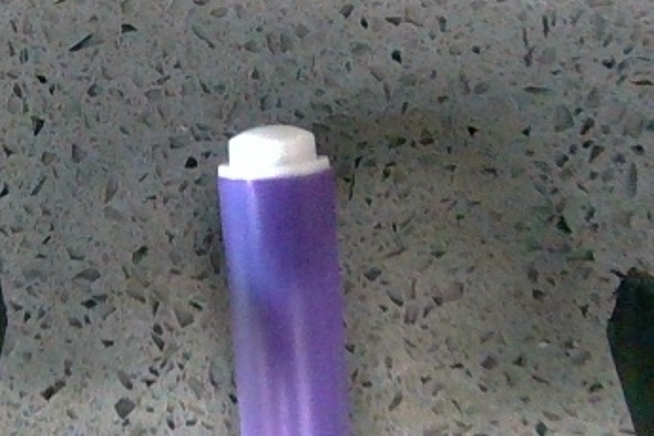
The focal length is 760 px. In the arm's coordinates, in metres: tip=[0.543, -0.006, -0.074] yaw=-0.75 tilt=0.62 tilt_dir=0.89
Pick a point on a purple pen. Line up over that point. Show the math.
Purple pen: pixel (277, 186)
Where the gripper would land: (295, 301)
Gap right in the picture ~ -0.003 m
Gap up in the picture ~ 0.015 m
Picture right, in the arm's axes = (cos(yaw), sin(yaw)) = (cos(-0.75), sin(-0.75)) = (0.732, -0.682)
Picture up, in the arm's axes = (-sin(yaw), cos(yaw)) = (0.682, 0.732)
Move = gap right * picture right + gap up * picture up = -0.003 * (0.732, -0.682) + 0.015 * (0.682, 0.732) = (0.008, 0.013) m
Goal = tip + move = (0.543, -0.006) + (0.008, 0.013) = (0.551, 0.007) m
Length of the move = sqrt(0.008**2 + 0.013**2) = 0.015 m
Lined up before the move (within 0.02 m)? 0.015 < 0.02, so yes
